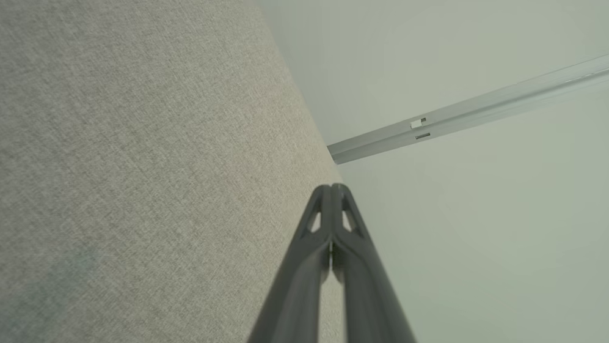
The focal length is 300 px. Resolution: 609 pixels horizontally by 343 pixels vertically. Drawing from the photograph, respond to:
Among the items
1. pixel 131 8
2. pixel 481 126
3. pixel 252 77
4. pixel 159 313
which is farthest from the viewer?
pixel 481 126

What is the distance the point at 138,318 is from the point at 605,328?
1.222 metres

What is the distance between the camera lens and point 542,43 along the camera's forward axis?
1.686 feet

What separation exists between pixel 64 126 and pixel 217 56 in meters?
0.142

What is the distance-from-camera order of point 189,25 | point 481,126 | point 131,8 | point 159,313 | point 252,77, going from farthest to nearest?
point 481,126, point 252,77, point 189,25, point 131,8, point 159,313

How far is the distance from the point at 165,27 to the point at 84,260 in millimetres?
159

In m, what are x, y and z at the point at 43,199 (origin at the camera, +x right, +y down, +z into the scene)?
(-0.108, 0.011, 0.126)

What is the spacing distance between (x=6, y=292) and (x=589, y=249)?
1024 millimetres

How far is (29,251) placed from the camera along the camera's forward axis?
0.118m

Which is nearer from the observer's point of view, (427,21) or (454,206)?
(427,21)

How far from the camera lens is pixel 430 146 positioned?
27.30 inches

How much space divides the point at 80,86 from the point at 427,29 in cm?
57.9

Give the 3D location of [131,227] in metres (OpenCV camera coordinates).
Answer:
(-0.087, 0.028, 0.154)

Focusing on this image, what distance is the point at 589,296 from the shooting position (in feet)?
2.461

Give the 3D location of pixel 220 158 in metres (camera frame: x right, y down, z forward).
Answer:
(-0.060, -0.009, 0.221)

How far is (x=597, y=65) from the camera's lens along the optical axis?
1.658 ft

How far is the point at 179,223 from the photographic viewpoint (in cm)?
17.7

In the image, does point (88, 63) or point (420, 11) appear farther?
point (420, 11)

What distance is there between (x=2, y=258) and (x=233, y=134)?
0.154 metres

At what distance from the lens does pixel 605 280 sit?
2.337 ft

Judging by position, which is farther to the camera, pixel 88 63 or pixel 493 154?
pixel 493 154

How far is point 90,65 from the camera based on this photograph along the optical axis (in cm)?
15.8

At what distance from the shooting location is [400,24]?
1.864ft
